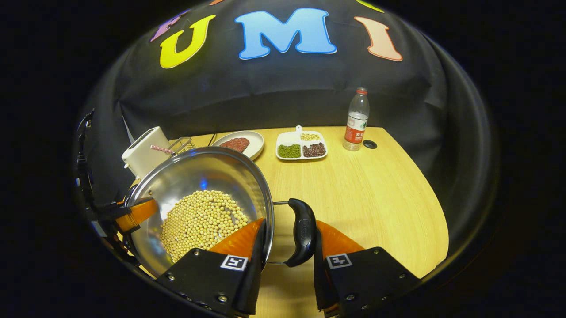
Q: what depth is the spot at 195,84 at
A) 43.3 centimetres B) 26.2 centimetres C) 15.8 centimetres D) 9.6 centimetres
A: A) 43.3 centimetres
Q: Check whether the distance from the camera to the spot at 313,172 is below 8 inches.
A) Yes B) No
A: B) No
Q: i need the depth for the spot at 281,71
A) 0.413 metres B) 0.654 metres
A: A) 0.413 metres
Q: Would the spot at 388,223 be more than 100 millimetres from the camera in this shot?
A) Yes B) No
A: A) Yes
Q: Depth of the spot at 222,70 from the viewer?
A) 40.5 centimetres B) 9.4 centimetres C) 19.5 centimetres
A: A) 40.5 centimetres
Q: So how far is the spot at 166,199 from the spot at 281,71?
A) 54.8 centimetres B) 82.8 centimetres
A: A) 54.8 centimetres
